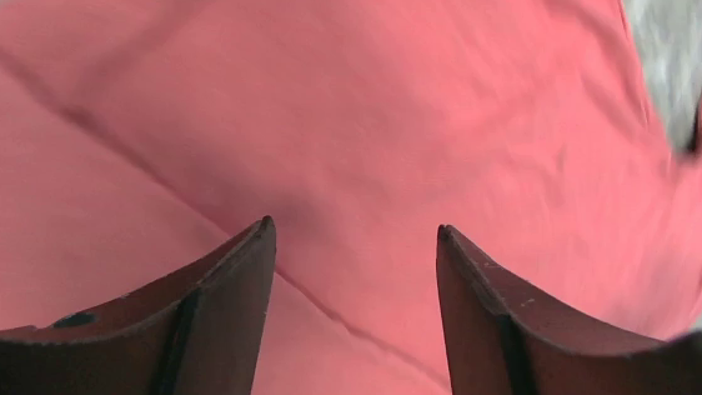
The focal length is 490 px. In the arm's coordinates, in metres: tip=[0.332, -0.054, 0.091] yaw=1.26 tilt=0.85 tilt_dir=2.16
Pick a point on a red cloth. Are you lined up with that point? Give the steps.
Red cloth: pixel (366, 59)
Where the gripper would land if lowered vertically: (255, 177)
Error right in the image ~ 0.057 m
Error up in the image ~ 0.050 m
Image right, in the arm's axes = (cos(yaw), sin(yaw)) = (cos(1.26), sin(1.26)) = (0.306, 0.952)
Image up, in the arm's axes = (-sin(yaw), cos(yaw)) = (-0.952, 0.306)
Move = error right * image right + error up * image up = 0.057 * (0.306, 0.952) + 0.050 * (-0.952, 0.306) = (-0.030, 0.070) m
Target = tip + move = (0.332, -0.054) + (-0.030, 0.070) = (0.302, 0.016) m
Length of the move = sqrt((-0.030)**2 + 0.070**2) = 0.076 m
Lined up (within 0.02 m)? 0.076 >= 0.02, so no
